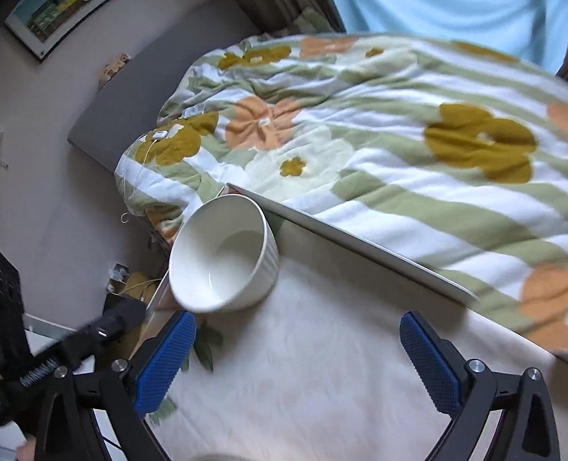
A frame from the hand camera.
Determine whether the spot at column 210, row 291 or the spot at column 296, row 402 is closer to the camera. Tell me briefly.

That's the spot at column 296, row 402.

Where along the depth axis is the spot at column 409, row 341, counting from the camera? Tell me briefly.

Roughly 9.0 cm.

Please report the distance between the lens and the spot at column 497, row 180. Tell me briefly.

Around 32.1 cm.

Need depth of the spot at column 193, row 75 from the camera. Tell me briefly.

That's 78.0 cm.

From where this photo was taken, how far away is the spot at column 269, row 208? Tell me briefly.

Close to 25.0 cm.

